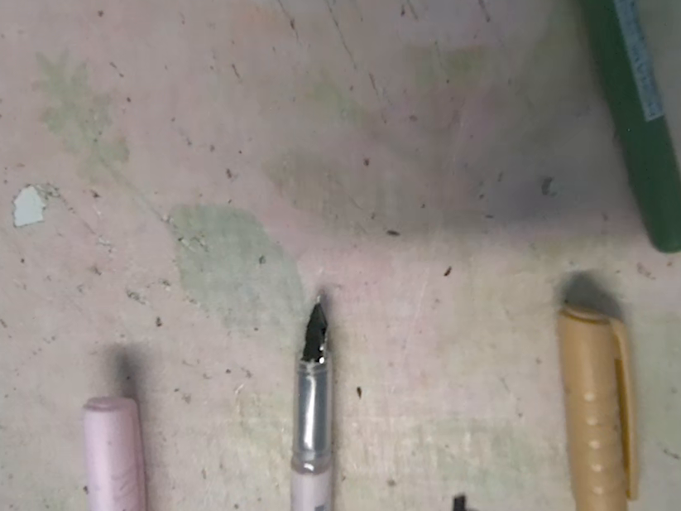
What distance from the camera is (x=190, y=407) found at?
175 millimetres

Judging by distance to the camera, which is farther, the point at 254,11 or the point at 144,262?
the point at 144,262

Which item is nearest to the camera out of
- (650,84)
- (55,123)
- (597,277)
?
(650,84)

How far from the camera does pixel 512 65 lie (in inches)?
5.19

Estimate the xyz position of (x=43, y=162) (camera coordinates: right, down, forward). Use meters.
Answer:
(-0.084, -0.025, 0.166)

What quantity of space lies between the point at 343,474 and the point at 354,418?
1.8 cm

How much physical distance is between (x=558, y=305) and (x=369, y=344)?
52 mm

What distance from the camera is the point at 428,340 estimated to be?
154mm

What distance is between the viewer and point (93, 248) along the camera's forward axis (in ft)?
0.555

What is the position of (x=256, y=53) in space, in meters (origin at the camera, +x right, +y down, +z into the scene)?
(-0.021, -0.049, 0.145)

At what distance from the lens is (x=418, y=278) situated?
0.150m

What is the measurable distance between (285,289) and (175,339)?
38mm

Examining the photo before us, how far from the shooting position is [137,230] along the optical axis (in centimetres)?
16.5

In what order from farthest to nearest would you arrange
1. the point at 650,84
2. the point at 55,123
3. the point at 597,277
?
the point at 55,123, the point at 597,277, the point at 650,84

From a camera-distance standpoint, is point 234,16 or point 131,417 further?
point 131,417

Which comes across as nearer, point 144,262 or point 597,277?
point 597,277

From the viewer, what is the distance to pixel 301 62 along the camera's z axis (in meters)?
0.143

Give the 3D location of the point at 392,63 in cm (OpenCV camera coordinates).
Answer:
(1.4, -4.5, 13.8)

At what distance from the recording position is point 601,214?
136 mm

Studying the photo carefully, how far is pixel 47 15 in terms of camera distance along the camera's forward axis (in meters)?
0.155

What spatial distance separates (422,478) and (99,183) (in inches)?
4.77

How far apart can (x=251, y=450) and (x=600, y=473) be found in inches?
3.89

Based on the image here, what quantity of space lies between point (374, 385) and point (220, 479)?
0.190 ft
